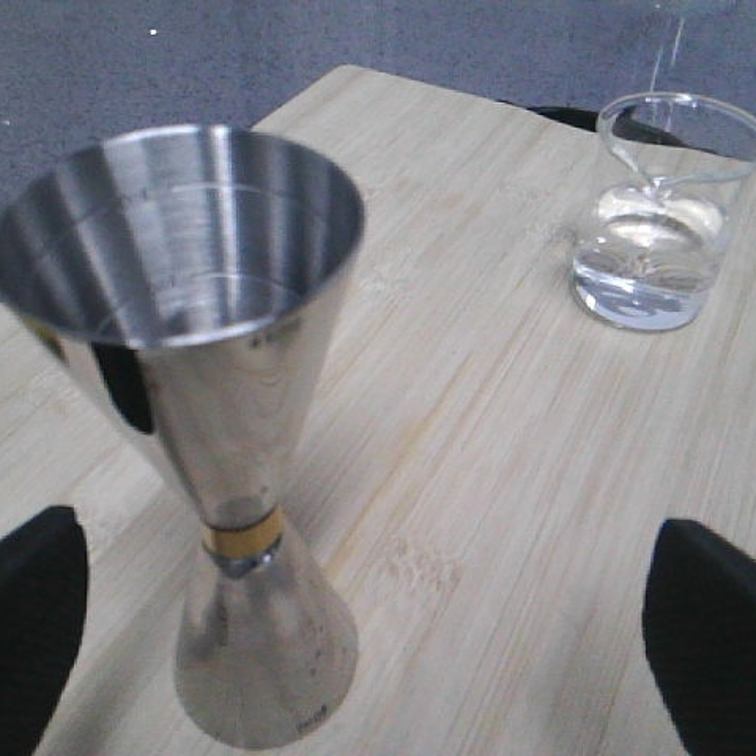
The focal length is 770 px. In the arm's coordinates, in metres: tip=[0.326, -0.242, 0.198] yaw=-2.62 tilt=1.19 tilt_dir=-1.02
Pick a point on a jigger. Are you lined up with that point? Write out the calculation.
Jigger: at (175, 260)
Going straight down, the gripper lands at: (376, 744)
Error right in the picture ≈ -0.030 m
Error up in the picture ≈ 0.034 m
Picture right, in the arm's axes = (cos(yaw), sin(yaw)) = (cos(-2.62), sin(-2.62)) = (-0.867, -0.498)
Picture up, in the arm's axes = (-sin(yaw), cos(yaw)) = (0.498, -0.867)
Move = error right × picture right + error up × picture up = -0.030 × (-0.867, -0.498) + 0.034 × (0.498, -0.867) = (0.043, -0.015) m
Goal = tip + move = (0.326, -0.242) + (0.043, -0.015) = (0.369, -0.257) m
Distance to move = √(0.043² + (-0.015)²) = 0.046 m
Lined up (within 0.02 m)? 0.046 ≥ 0.02, so no
